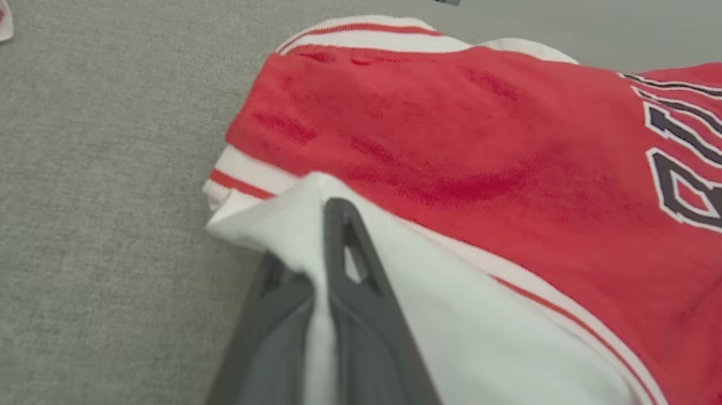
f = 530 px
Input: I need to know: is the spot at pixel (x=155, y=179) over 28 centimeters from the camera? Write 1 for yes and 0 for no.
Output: 0
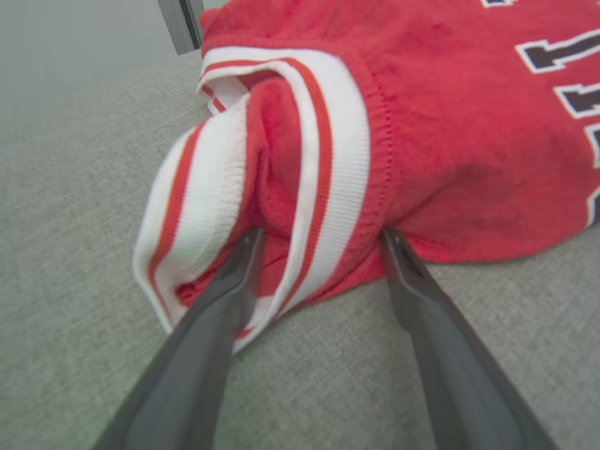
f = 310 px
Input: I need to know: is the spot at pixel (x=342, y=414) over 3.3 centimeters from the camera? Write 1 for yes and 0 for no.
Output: 1
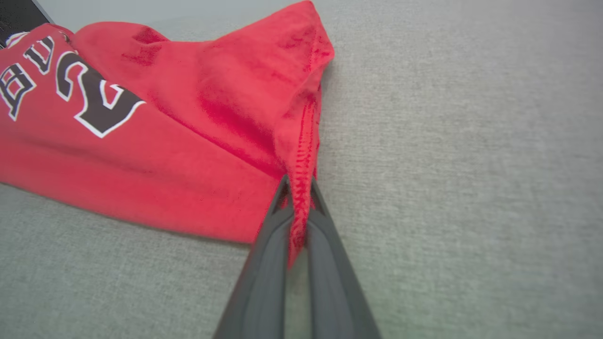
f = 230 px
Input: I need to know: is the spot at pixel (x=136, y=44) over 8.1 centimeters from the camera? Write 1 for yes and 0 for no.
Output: 1
